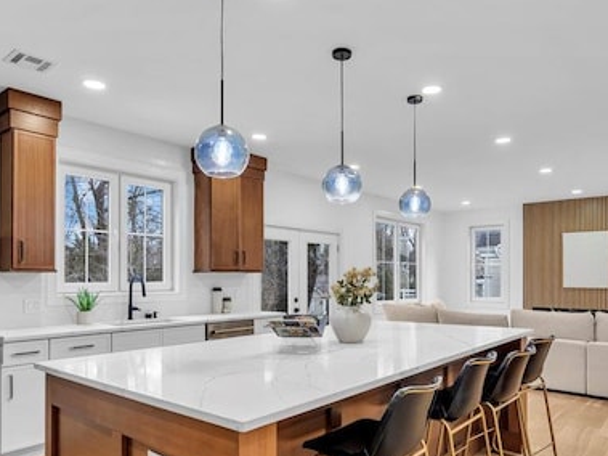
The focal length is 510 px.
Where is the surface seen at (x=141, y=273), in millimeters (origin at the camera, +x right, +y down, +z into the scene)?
(-1567, 458, 5009)

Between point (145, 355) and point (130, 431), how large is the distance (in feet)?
2.21

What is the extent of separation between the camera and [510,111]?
4.24m

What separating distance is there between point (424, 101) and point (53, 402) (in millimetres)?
3252

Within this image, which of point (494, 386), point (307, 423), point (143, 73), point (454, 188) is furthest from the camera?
point (454, 188)

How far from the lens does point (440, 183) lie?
24.2ft

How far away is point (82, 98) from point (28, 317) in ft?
5.85

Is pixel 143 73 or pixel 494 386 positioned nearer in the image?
pixel 494 386

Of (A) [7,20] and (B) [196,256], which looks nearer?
(A) [7,20]

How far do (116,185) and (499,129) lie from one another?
3644mm

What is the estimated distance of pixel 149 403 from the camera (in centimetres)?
173

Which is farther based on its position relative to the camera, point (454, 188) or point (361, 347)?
point (454, 188)

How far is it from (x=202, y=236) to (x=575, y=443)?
386 cm

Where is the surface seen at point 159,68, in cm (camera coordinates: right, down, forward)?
(-95, -105, 353)

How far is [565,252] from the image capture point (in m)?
8.61

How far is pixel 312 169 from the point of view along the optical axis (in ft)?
21.3

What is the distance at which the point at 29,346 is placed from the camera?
11.9 feet

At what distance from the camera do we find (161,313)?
16.5ft

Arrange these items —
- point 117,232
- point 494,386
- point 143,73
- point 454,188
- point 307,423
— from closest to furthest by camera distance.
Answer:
1. point 307,423
2. point 494,386
3. point 143,73
4. point 117,232
5. point 454,188

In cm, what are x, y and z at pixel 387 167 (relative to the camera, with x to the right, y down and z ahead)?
(106, -74, 637)

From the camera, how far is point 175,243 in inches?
206

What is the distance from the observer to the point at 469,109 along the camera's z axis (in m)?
4.22

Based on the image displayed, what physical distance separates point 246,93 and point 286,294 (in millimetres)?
3200
